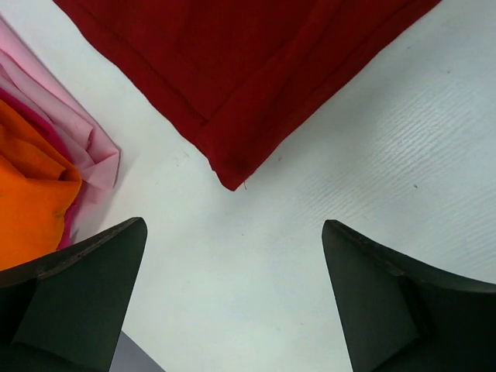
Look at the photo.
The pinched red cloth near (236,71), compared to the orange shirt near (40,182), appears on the right side in the image.
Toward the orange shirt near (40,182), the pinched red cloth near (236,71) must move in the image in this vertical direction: down.
